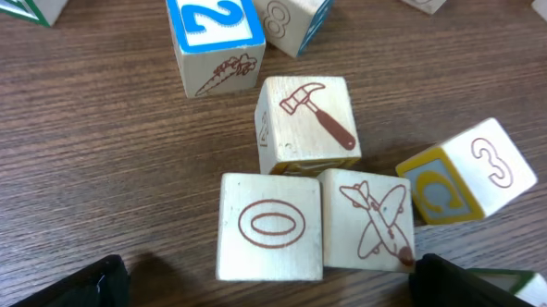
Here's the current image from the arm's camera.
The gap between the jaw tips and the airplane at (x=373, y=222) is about 4 cm.
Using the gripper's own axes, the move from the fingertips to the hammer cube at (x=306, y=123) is 1 cm to the right, 4 cm up and 3 cm forward.
